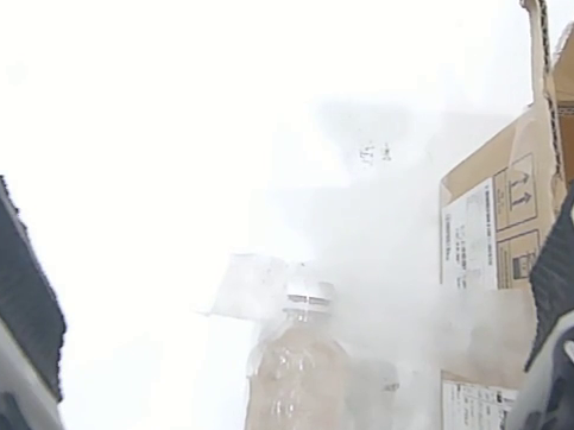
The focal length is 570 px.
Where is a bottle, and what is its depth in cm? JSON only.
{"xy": [295, 413], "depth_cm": 36.9}
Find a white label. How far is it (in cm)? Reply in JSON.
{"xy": [474, 410], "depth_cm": 34.4}
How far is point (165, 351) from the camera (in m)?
0.39
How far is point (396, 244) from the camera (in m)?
0.41
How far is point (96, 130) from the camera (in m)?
0.42
